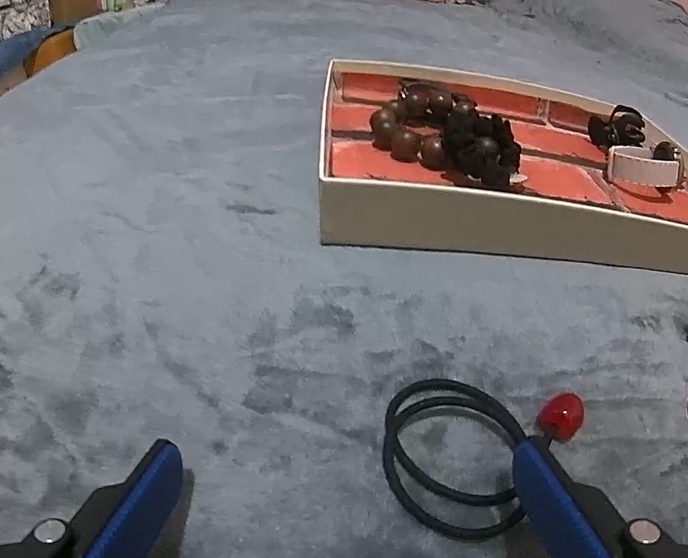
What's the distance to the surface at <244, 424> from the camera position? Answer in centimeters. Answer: about 13.6 centimeters
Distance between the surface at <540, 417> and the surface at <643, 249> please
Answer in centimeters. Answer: about 13.5 centimeters
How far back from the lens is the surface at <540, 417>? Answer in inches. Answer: about 5.3 inches
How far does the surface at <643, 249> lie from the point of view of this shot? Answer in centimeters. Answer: about 20.2 centimeters
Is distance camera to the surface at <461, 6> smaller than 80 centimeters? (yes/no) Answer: no
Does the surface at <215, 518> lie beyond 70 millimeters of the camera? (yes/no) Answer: yes
